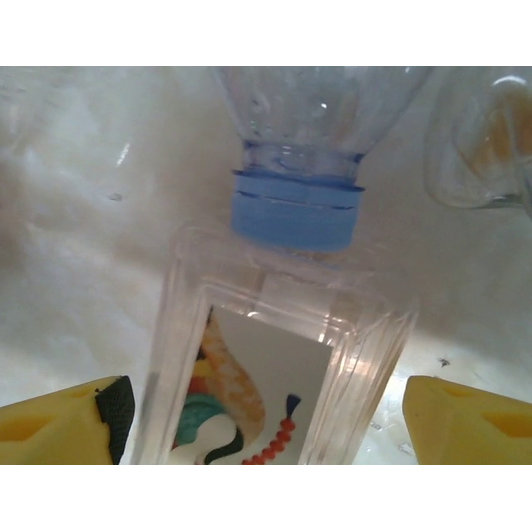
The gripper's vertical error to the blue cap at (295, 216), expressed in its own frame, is 5cm up.
